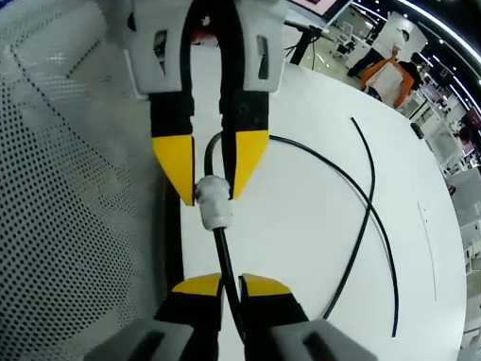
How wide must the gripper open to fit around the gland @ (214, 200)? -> 1.7 centimetres
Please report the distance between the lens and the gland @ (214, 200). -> 10.9 centimetres
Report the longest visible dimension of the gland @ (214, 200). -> 3.0 centimetres
